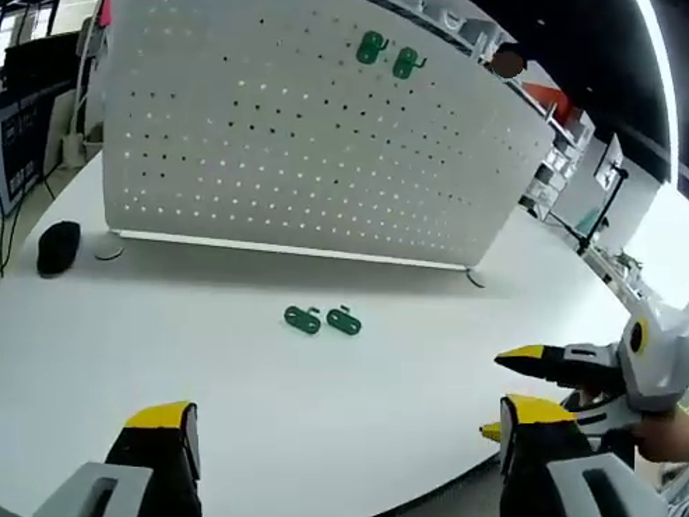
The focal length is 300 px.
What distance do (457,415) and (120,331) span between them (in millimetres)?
399

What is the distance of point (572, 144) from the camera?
3.15 metres

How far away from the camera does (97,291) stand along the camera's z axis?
258 millimetres

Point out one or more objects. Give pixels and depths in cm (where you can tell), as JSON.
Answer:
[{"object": "pegboard", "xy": [302, 158], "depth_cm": 36.2}, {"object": "black computer mouse", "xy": [57, 245]}, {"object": "white table", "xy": [106, 354], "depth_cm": 21.2}]

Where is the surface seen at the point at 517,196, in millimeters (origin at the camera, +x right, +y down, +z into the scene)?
(356, -130, 526)

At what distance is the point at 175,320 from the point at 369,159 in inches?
12.53

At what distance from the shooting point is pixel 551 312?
25.16 inches

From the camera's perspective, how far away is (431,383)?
1.112 feet

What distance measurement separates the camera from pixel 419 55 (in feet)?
1.00

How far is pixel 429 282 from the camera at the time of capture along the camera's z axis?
1.730 ft

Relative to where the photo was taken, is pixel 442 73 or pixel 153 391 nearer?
pixel 153 391

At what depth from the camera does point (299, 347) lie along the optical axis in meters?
0.32

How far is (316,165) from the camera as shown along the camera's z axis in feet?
1.23

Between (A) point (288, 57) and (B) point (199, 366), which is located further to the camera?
(A) point (288, 57)

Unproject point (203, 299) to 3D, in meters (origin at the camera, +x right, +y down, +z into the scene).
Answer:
(-0.167, 0.048, 0.320)

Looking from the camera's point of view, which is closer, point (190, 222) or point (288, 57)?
point (288, 57)

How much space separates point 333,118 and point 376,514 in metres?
0.43

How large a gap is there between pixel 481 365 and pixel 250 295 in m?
0.35
